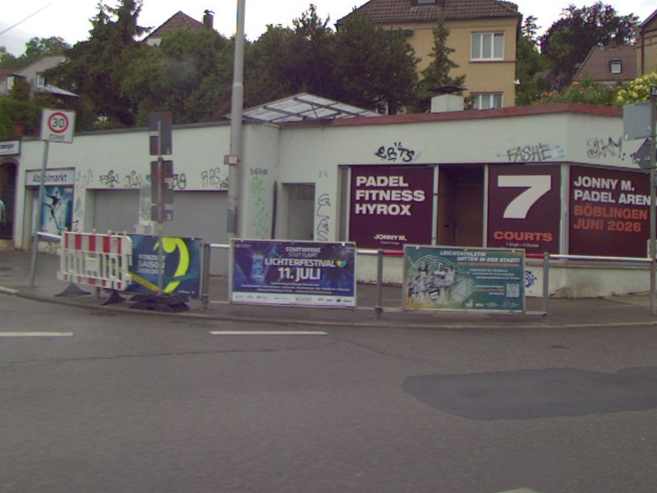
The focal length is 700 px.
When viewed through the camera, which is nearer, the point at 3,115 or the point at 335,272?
the point at 335,272

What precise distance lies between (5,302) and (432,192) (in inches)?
340

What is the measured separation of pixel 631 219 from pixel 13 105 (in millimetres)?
19284

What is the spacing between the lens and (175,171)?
17.0m

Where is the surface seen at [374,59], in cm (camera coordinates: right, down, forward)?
(135, -540, 2077)

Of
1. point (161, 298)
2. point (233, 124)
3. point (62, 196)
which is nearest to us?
point (161, 298)

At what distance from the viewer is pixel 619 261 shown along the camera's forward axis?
14.3 meters

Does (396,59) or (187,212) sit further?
(396,59)

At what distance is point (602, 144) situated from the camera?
1393cm

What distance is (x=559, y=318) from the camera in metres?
10.6

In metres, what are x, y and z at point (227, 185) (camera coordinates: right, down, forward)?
(-2.30, -1.33, 15.54)

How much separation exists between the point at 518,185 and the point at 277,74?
1056cm

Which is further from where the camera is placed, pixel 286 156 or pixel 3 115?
pixel 3 115

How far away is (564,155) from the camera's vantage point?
13597 mm

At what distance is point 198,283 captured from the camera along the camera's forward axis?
10.4 meters

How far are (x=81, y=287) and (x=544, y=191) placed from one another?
884 cm

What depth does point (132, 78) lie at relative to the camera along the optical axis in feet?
83.2

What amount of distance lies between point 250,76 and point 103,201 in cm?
561

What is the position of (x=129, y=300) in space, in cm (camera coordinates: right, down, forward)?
(-302, 79, 1044)

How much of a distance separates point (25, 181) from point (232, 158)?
372 inches

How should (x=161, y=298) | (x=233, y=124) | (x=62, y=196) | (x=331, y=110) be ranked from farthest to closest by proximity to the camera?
(x=62, y=196)
(x=331, y=110)
(x=233, y=124)
(x=161, y=298)

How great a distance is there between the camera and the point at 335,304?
10.5m

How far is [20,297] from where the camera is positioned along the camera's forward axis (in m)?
10.2
